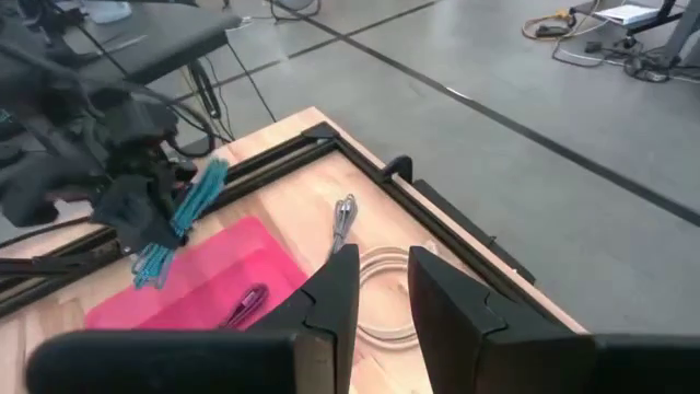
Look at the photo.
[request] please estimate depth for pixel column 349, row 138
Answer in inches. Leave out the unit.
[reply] 29.4
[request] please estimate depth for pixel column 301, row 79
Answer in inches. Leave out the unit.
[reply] 116.8
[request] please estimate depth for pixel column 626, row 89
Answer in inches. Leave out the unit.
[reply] 92.1
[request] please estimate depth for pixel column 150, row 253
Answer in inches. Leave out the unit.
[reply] 14.3
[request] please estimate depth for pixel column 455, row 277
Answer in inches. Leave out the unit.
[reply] 3.2
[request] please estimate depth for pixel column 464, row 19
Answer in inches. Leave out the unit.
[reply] 135.3
